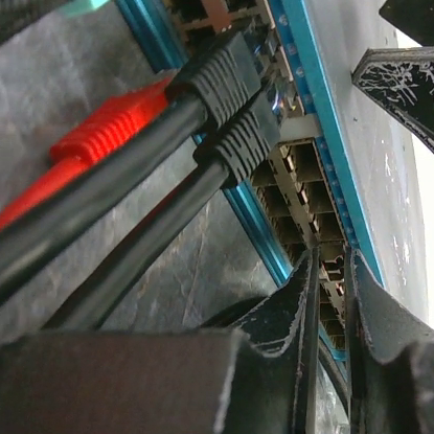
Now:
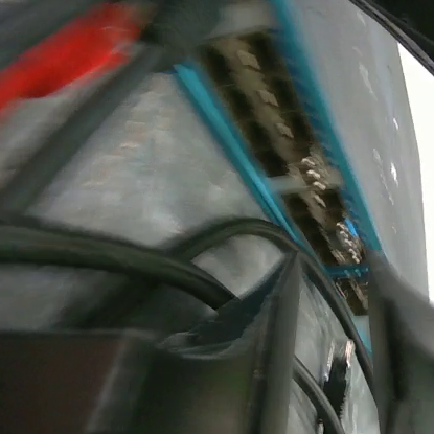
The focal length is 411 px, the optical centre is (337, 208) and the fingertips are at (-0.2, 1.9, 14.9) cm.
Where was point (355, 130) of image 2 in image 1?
[380, 226]
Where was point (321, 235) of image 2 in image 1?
[338, 324]
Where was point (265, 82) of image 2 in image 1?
[303, 182]
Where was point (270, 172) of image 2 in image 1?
[295, 262]
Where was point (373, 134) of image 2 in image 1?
[392, 220]
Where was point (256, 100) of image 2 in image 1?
[295, 199]
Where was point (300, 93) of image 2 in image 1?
[338, 196]
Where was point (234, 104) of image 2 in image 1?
[272, 201]
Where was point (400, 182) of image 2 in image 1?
[410, 260]
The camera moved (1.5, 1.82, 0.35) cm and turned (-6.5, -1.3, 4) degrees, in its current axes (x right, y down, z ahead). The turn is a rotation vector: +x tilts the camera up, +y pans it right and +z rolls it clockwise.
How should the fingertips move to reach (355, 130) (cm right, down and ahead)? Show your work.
Same point in image 1: (380, 226)
Lens distortion: small
Without the rotation = (380, 226) rotated by (6.5, 1.3, -4) degrees = (389, 176)
Disparity in y = 176 - 130 = 46 px
Pixels from centre = 176 - 208 = -32 px
Depth = (focal length * move down - pixels from centre * move ahead) / disparity = (411 * 1.82 - (-32) * 0.35) / 46 = (748.02 - (-11.2)) / 46 = 759.22 / 46 = 16.5 cm
Right of the camera = (x - centre x) * depth / focal length = (355 - 337) * 16.5 / 411 = 0.7 cm
Down from the camera = (y - centre y) * depth / focal length = (130 - 208) * 16.5 / 411 = -3.1 cm
Offset = (right, down, depth) - fingertips = (0.7, -3.1, 16.5) - (-0.2, 1.9, 14.9) = (0.9, -5.0, 1.6) cm
Would closing now pinch that exact spot? no
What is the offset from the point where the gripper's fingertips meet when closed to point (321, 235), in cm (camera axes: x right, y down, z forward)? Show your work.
Same point in image 1: (338, 324)
Lens distortion: small
Without the rotation = (338, 324) rotated by (6.5, 1.3, -4) degrees = (353, 274)
Disparity in y = 274 - 235 = 39 px
Pixels from centre = 274 - 208 = 66 px
Depth = (focal length * move down - pixels from centre * move ahead) / disparity = (411 * 1.82 - 66 * 0.35) / 39 = (748.02 - 23.1) / 39 = 724.92 / 39 = 18.6 cm
Right of the camera = (x - centre x) * depth / focal length = (321 - 337) * 18.6 / 411 = -0.7 cm
Down from the camera = (y - centre y) * depth / focal length = (235 - 208) * 18.6 / 411 = 1.2 cm
Offset = (right, down, depth) - fingertips = (-0.7, 1.2, 18.6) - (-0.2, 1.9, 14.9) = (-0.5, -0.7, 3.7) cm
Would closing now pinch that exact spot? no
